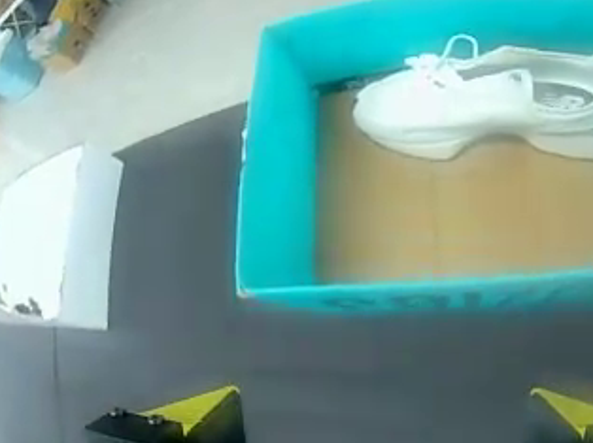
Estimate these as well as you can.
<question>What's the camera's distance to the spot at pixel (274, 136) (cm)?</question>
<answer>The spot at pixel (274, 136) lies at roughly 39.5cm from the camera.</answer>
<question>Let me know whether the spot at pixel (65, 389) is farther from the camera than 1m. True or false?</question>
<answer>false</answer>
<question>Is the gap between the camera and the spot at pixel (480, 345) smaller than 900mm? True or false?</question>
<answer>true</answer>
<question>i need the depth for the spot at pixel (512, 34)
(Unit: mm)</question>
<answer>From the lens, the spot at pixel (512, 34) is about 357mm away.</answer>
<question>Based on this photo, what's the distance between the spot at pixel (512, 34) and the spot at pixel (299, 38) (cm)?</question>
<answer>Measured in 3D, the distance from the spot at pixel (512, 34) to the spot at pixel (299, 38) is 23.4cm.</answer>
